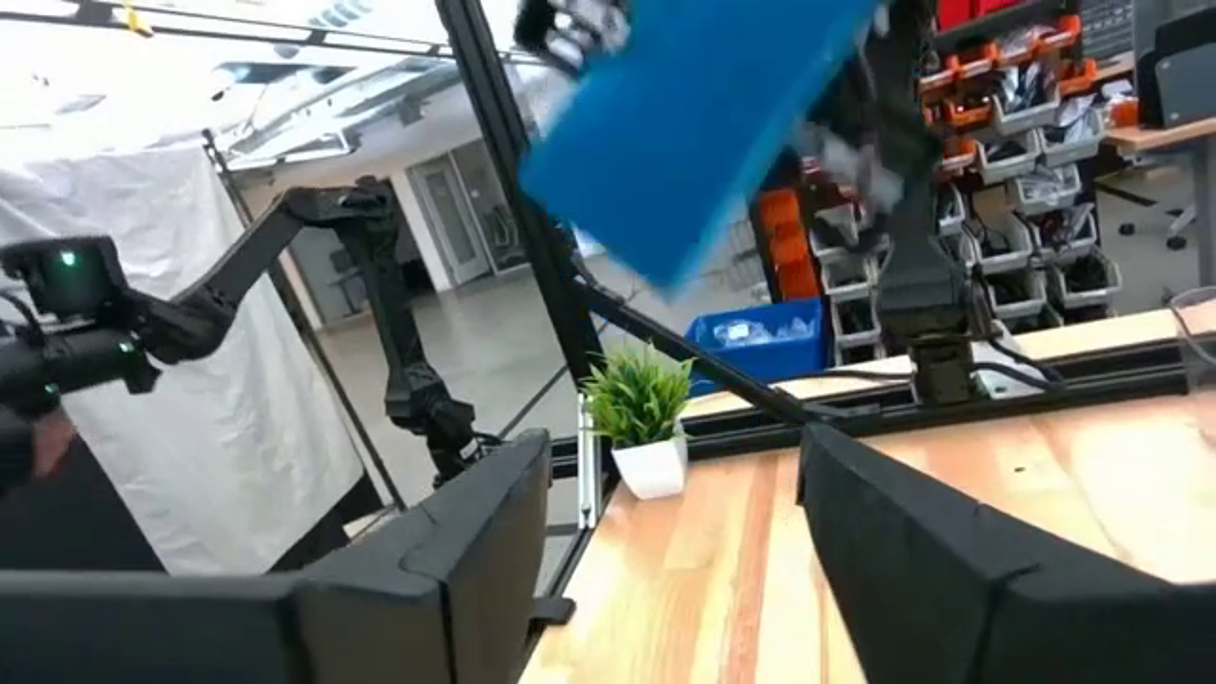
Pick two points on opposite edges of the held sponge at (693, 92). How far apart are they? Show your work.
Actual span ~ 5.1 cm
Endpoints: (627, 46), (778, 151)
Span in pixels = sqrt((778 - 627)**2 + (151 - 46)**2) = 184 px
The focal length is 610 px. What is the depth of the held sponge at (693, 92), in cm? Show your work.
Distance from the camera = focal length * actual span / span in pixels = 610 * 5.1 / 184 = 16.9 cm
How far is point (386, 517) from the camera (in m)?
2.697
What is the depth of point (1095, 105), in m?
1.774
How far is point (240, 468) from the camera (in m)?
2.122
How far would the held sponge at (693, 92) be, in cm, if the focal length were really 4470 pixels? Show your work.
Distance from the camera = focal length * actual span / span in pixels = 4470 * 5.1 / 184 = 123.9 cm
